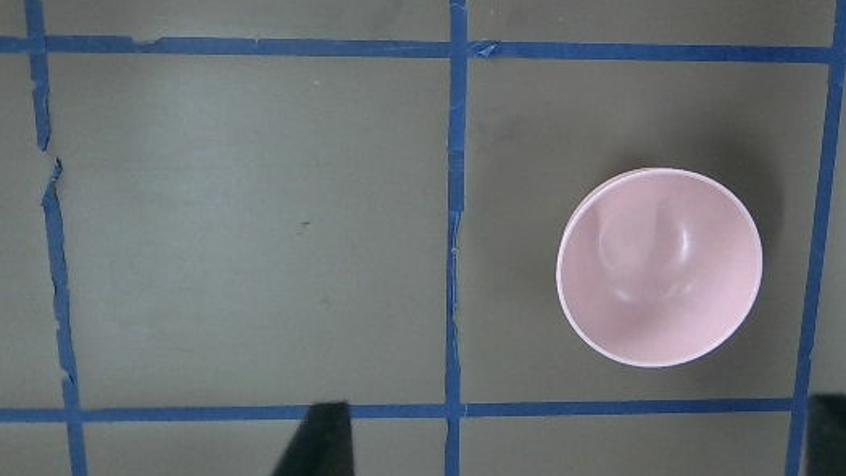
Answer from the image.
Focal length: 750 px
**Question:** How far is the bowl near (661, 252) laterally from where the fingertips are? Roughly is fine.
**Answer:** 0.08 meters right

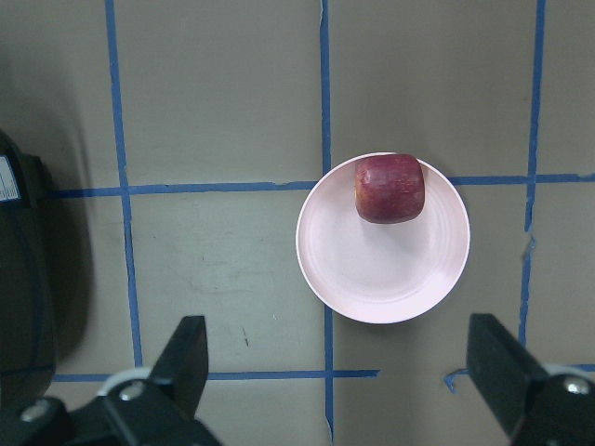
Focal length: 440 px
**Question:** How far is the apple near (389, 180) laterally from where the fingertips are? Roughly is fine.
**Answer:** 0.07 meters right

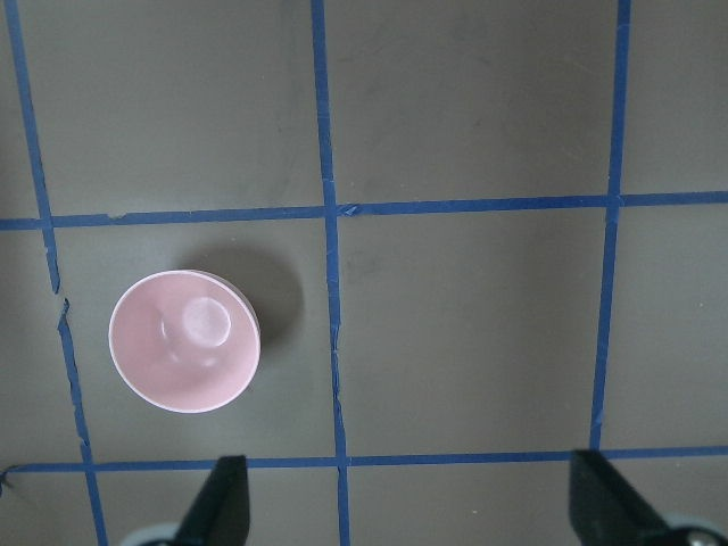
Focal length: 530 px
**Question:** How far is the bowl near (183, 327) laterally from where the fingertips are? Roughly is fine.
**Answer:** 0.17 meters left

